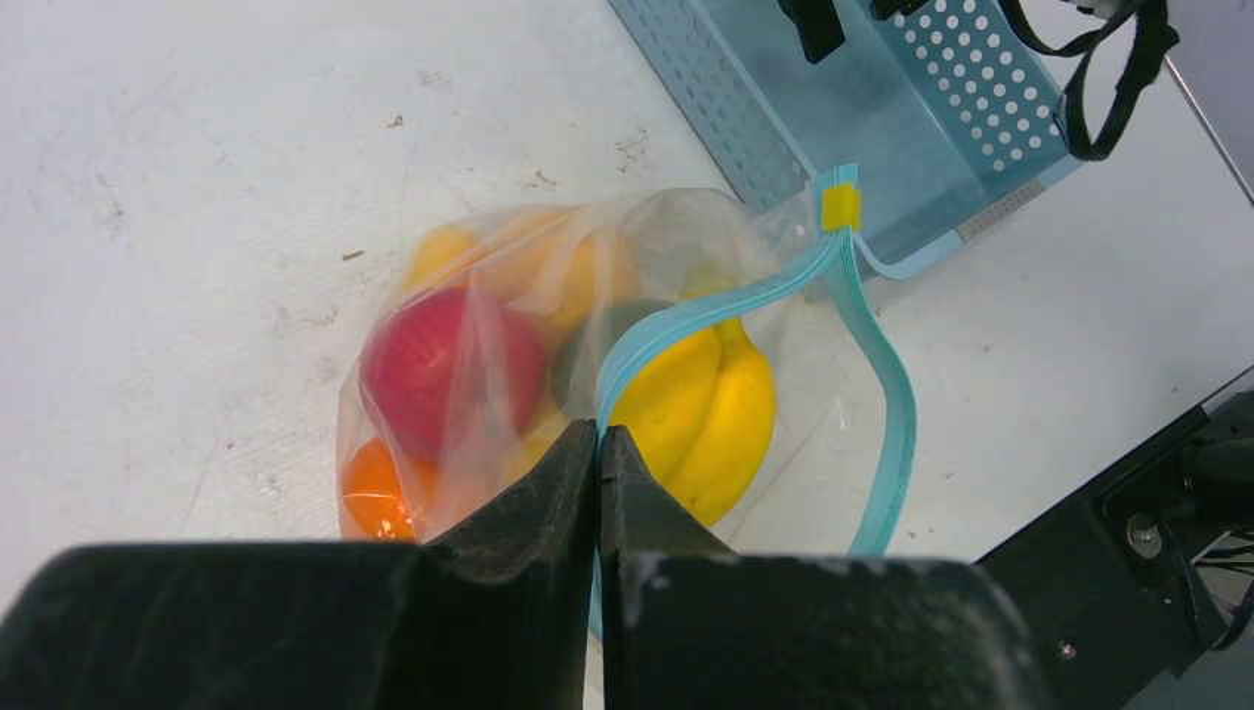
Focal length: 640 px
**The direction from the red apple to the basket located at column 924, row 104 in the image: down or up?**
up

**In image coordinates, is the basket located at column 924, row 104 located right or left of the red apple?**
right

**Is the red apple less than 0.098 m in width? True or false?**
True

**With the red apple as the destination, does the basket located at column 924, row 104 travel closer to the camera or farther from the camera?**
closer

